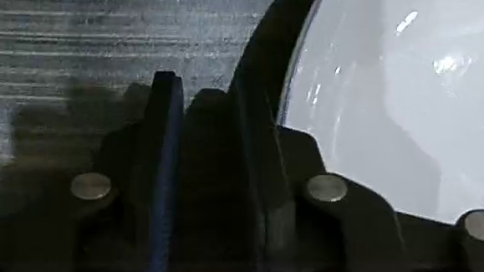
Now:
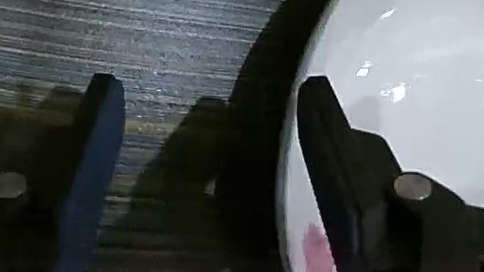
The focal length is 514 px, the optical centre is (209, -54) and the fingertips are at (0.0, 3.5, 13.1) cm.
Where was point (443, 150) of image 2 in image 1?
[479, 141]
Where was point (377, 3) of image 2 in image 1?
out of view
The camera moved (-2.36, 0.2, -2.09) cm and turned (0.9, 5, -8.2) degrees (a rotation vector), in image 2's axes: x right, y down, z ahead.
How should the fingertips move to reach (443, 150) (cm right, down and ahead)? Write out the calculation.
Same point in image 1: (479, 141)
Lens distortion: large, but it has little effect on this depth
Without the rotation = (479, 141) rotated by (-0.9, -5, 8.2) degrees = (396, 175)
Shift in x = 396 - 443 = -47 px
Pixels from centre = 396 - 209 = 187 px
Depth = (focal length * move right - pixels from centre * move ahead) / shift = (514 * (-2.36) - 187 * (-2.09)) / (-47) = (-1213.04 - (-390.83)) / (-47) = -822.21 / (-47) = 17.5 cm
Right of the camera ~ 9.2 cm
Down from the camera ~ 7.9 cm
From the fingertips = (right, down, depth) - fingertips = (9.2, 7.9, 17.5) - (0.0, 3.5, 13.1) = (9.2, 4.4, 4.4) cm
Between the fingers? no
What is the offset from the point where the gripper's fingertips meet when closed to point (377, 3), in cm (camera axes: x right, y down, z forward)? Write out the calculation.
Same point in image 1: out of view, so can't triangulate
Estimated depth ~ 16.7 cm
Right of the camera ~ 5.7 cm
Down from the camera ~ 1.9 cm
From the fingertips = (right, down, depth) - fingertips = (5.7, 1.9, 16.7) - (0.0, 3.5, 13.1) = (5.7, -1.6, 3.6) cm
Between the fingers? no
